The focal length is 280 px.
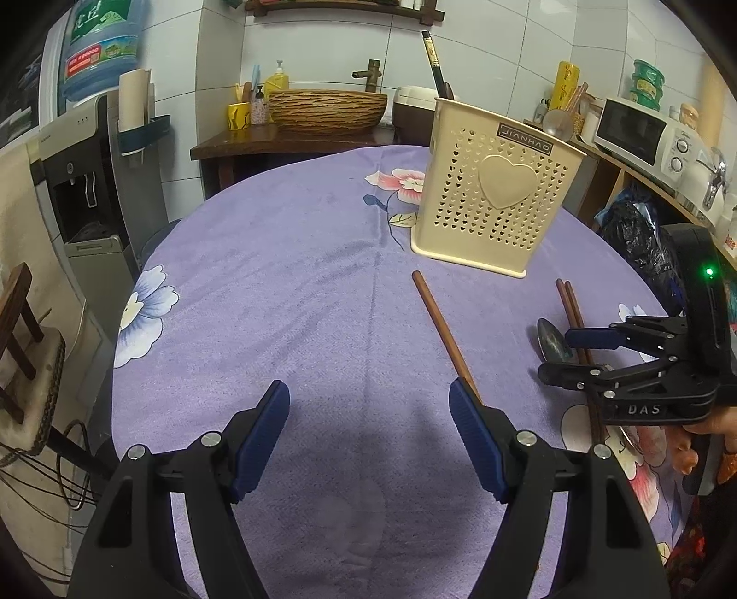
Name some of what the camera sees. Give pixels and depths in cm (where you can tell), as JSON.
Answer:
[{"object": "microwave", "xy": [645, 134]}, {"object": "black bag", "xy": [640, 235]}, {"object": "single chopstick", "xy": [442, 327], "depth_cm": 20.5}, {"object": "water dispenser", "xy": [88, 194]}, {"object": "woven basin", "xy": [327, 111], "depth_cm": 62.6}, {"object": "wooden stool", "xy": [40, 376]}]

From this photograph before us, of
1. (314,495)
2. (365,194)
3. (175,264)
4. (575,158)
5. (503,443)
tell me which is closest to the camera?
(503,443)

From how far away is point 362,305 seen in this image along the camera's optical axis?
0.214m

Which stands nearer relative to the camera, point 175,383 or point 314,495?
point 314,495

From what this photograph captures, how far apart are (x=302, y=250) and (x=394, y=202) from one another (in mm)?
165

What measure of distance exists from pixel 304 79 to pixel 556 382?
1243mm

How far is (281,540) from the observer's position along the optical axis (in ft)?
0.317

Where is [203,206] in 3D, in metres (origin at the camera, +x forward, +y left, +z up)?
(0.308, 0.218, 0.135)

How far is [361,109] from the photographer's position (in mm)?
654

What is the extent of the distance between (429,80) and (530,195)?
1.079 metres

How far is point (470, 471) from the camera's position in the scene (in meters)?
0.133

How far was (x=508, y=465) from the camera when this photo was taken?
0.065m

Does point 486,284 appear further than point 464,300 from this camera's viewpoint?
Yes

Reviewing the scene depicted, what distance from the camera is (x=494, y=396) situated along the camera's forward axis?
170 mm

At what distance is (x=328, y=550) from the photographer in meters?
0.097

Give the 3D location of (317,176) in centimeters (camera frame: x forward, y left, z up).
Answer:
(39.8, 7.9, 20.5)

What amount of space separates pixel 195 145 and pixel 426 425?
3.107 feet

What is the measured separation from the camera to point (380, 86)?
0.888 metres
